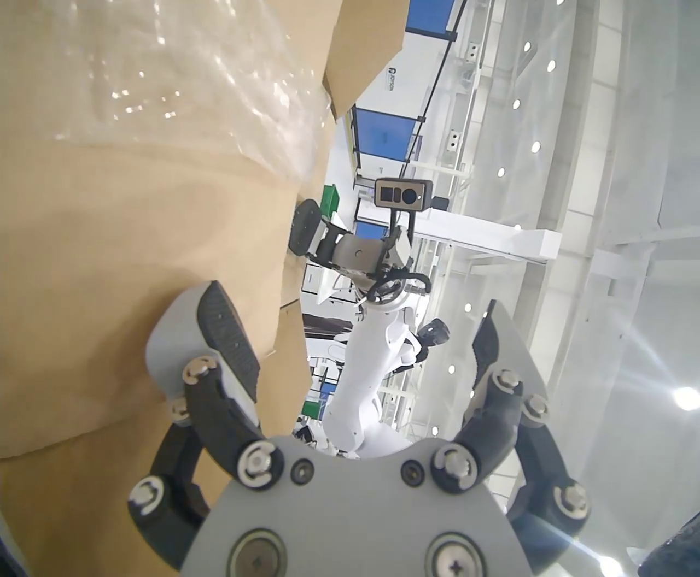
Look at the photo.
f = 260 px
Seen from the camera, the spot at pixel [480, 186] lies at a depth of 514 cm.
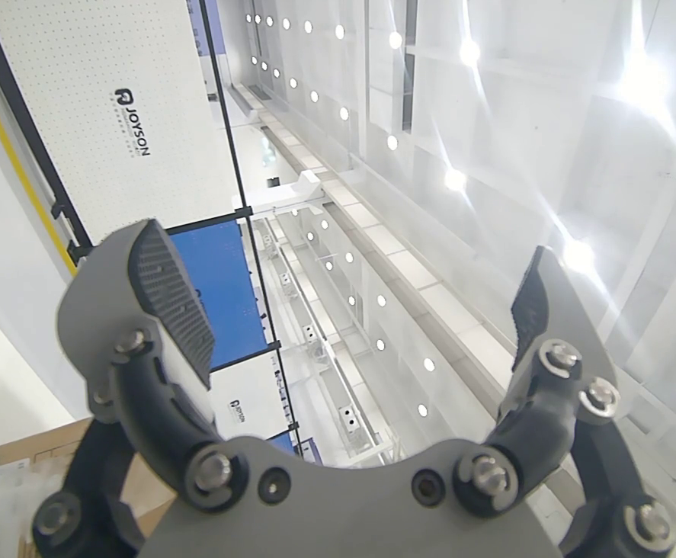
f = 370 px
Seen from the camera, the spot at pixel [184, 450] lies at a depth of 7 cm.
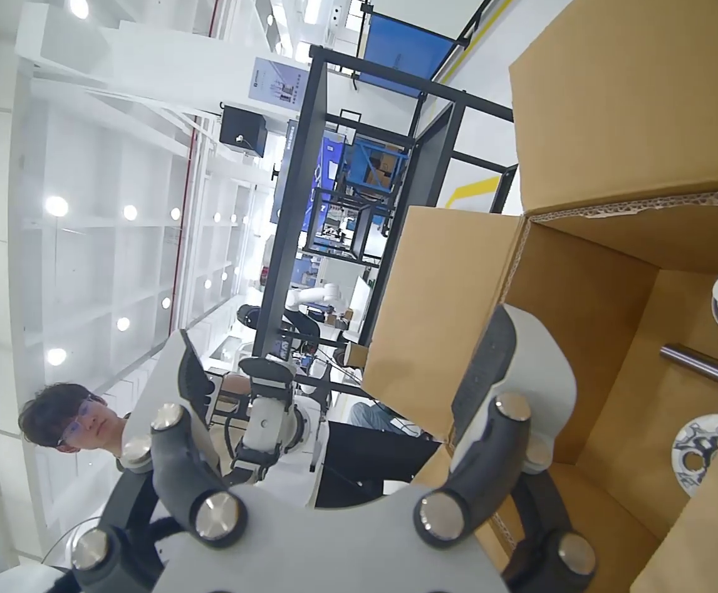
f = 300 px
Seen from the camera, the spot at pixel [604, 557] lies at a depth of 19 cm.
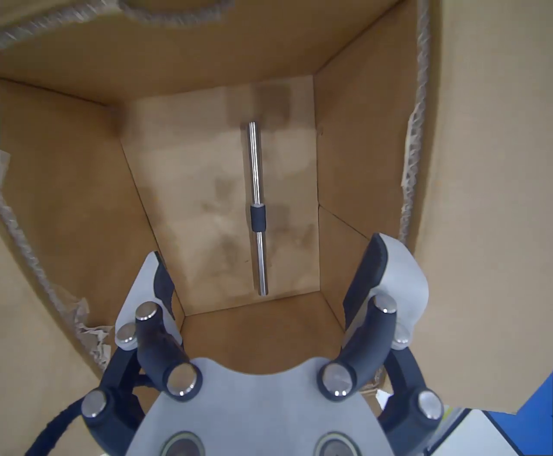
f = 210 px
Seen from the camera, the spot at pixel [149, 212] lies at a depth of 25 cm.
